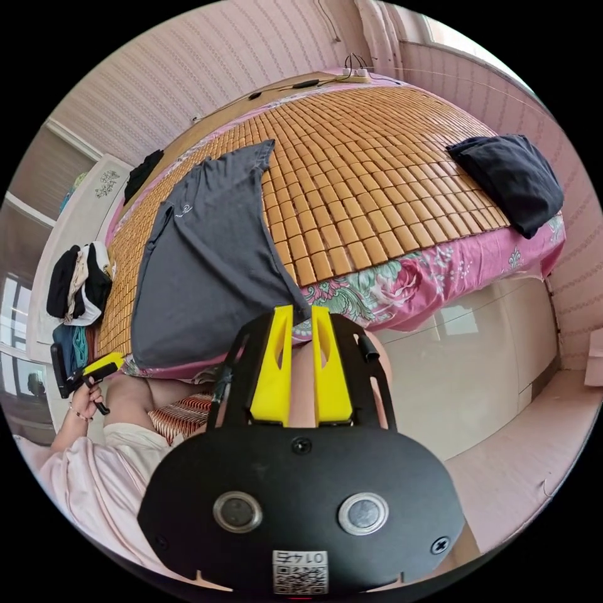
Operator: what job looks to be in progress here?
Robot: Folding clothes on a bed
Operator: Checking: how far is the spot at <379, 267> from the shirt at <207, 264>? Reply in plain English.
Robot: About 11.2 inches, straight-line.
Operator: Tell me the distance from the viewpoint to the shirt at <207, 264>. Reply in plain English.
Robot: Close to 11.4 inches.
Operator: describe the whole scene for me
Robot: A fisheye view of a bedroom, with a hand-held gripper with yellow jaws in the foreground and a bed beyond it. Dark clothes lie on the bed, some spread out and some folded or piled. A person sits at the lower left, holding another black and yellow tool.
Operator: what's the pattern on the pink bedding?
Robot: It has a floral pattern with flowers and green leaves.
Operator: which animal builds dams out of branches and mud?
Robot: A beaver
